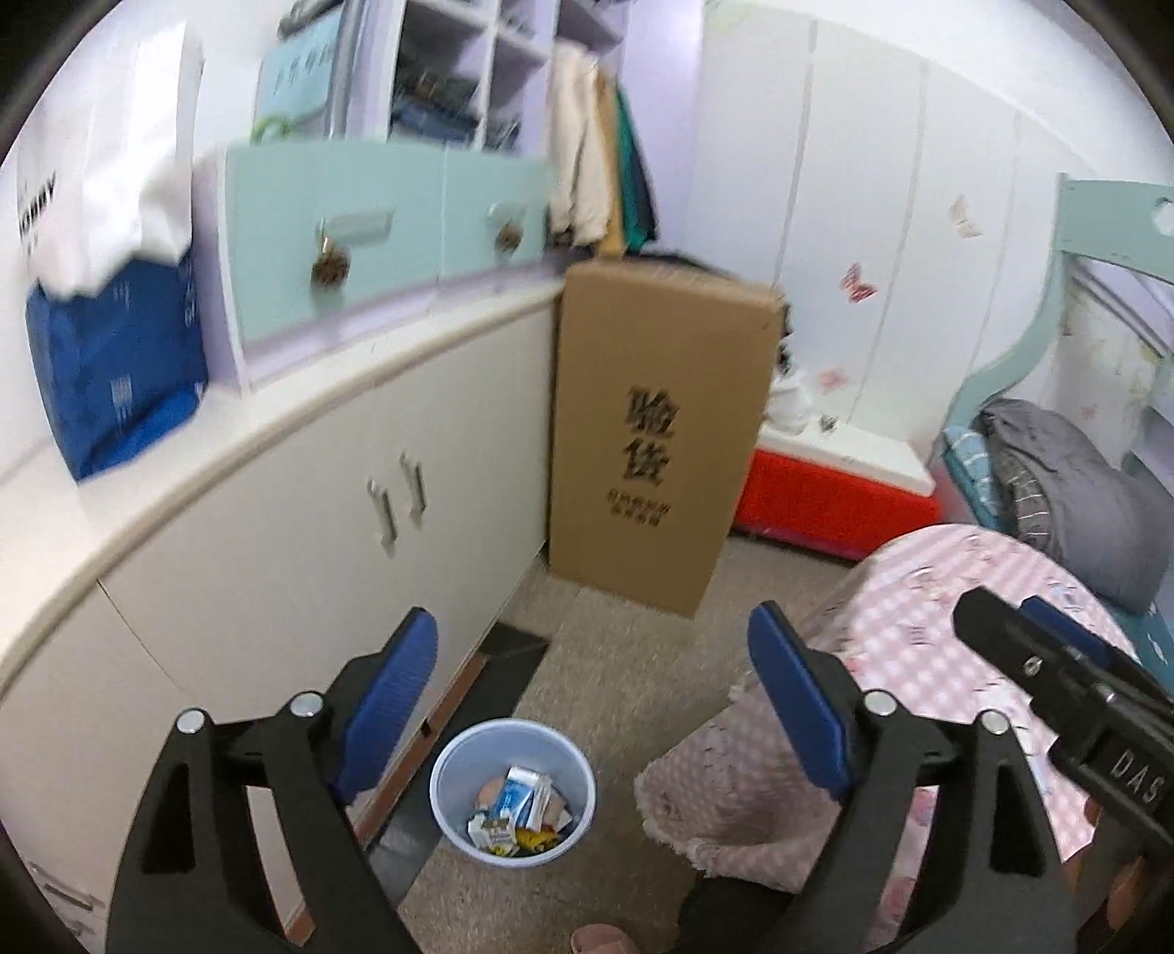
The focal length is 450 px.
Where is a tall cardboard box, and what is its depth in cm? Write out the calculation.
Location: (661, 441)
Edges: (551, 416), (752, 454)
Apparent span = √((752 - 551)² + (454 - 416)²) = 205 px
Physical span ≈ 44.9 cm
Depth = focal length × physical span / apparent span = 450 × 44.9 / 205 = 98.6 cm
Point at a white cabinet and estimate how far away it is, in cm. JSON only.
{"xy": [309, 529], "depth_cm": 43.2}
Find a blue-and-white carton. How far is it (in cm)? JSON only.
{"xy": [518, 791], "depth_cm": 69.7}
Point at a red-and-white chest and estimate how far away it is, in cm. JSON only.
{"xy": [830, 485], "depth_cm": 123.3}
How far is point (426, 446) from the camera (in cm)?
62.3
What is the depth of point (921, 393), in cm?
127.9
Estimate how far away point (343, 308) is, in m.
0.499
